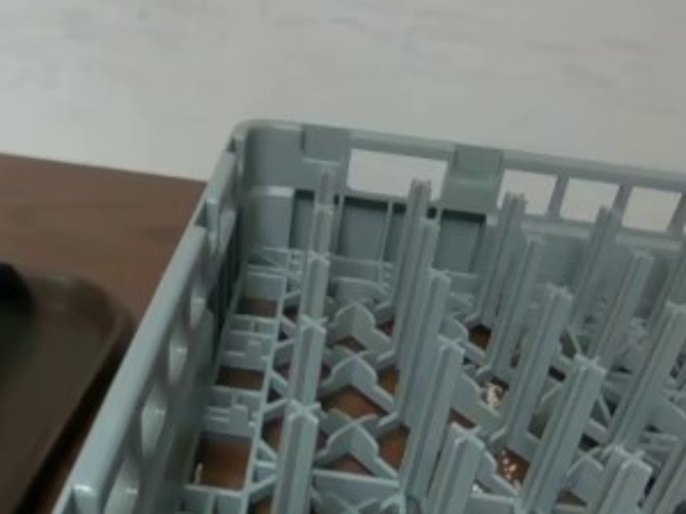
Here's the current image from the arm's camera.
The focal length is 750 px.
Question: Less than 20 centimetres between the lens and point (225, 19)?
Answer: No.

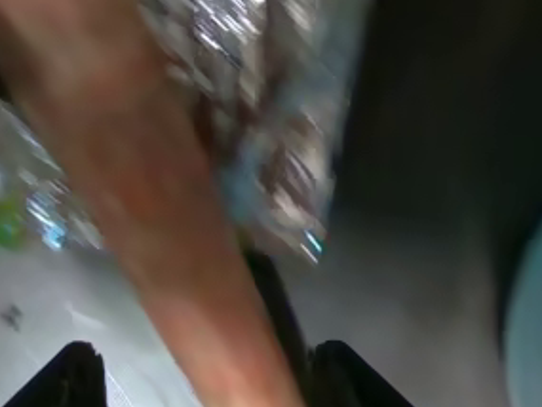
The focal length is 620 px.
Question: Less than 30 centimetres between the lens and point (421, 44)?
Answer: Yes.

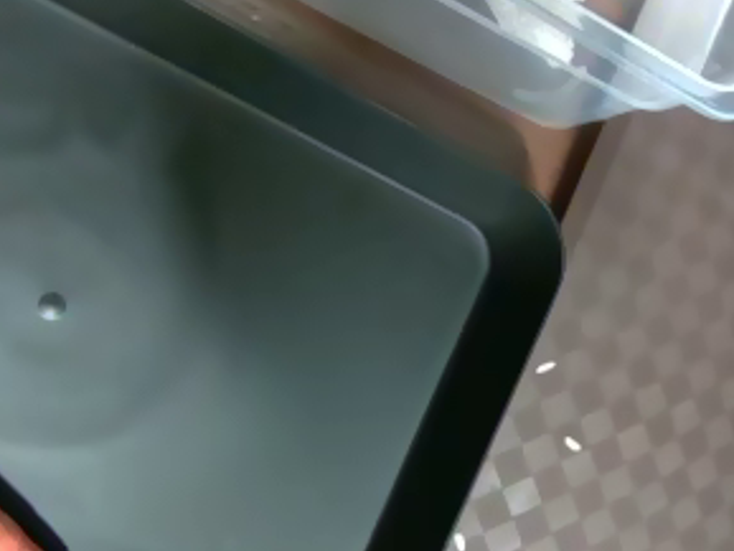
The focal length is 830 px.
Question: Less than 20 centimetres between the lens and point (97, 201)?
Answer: No.

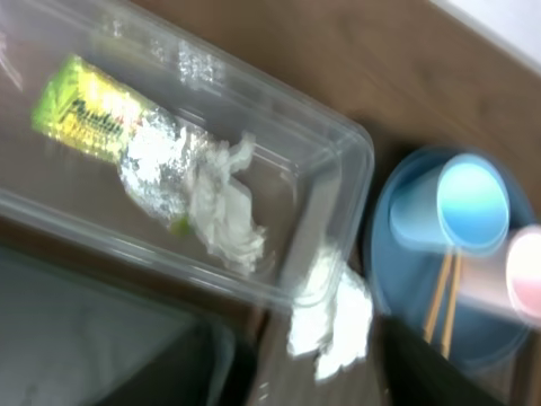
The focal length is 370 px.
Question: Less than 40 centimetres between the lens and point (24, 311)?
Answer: Yes.

